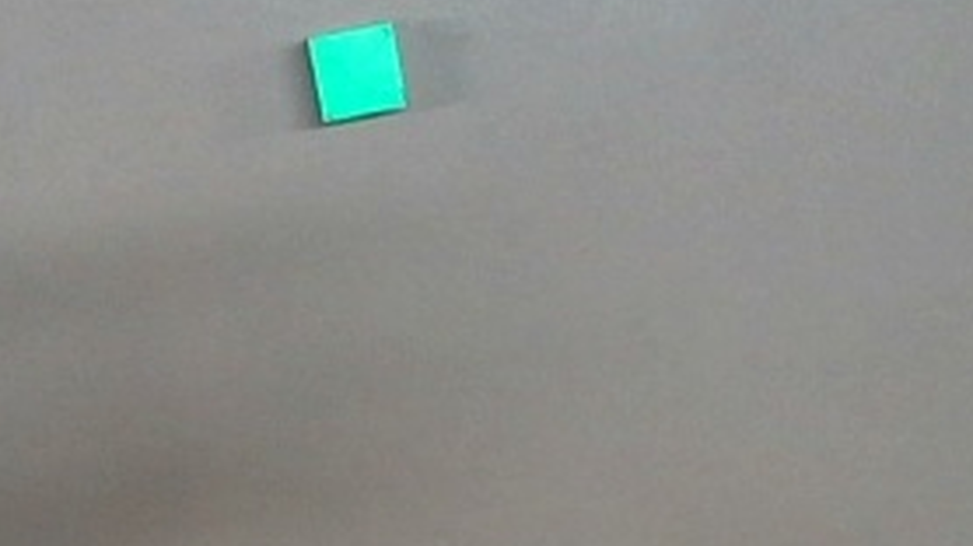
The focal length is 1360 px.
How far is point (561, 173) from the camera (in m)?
0.594
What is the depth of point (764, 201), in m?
0.596
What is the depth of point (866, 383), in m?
0.616
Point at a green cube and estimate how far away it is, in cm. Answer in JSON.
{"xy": [358, 64], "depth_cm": 56.0}
